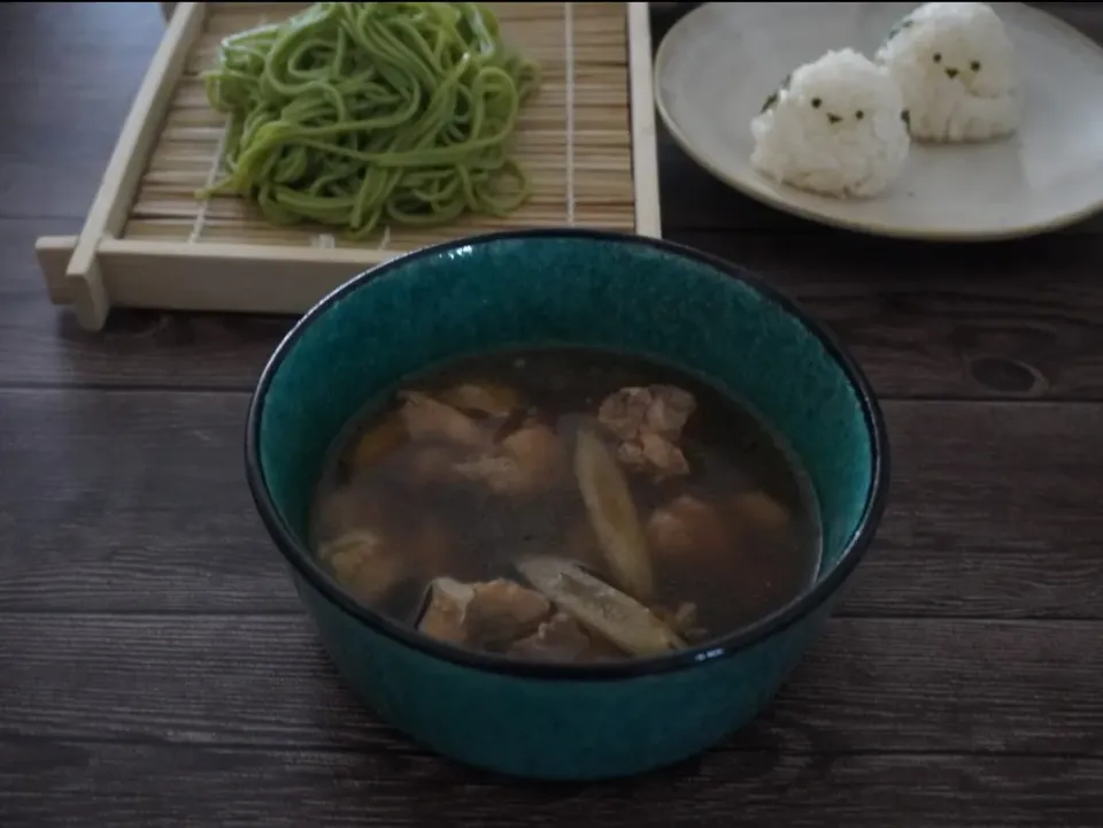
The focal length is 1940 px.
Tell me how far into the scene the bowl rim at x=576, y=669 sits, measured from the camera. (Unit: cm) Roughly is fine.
Approximately 41 cm.
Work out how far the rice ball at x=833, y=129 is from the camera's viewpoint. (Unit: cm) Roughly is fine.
Its depth is about 62 cm.
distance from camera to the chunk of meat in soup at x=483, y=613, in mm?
The camera is 464 mm from the chunk of meat in soup at x=483, y=613.
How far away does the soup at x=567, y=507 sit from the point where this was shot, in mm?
The depth is 500 mm.
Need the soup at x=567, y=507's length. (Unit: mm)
I'd guess 129 mm.
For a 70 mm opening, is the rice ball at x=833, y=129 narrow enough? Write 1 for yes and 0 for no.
1
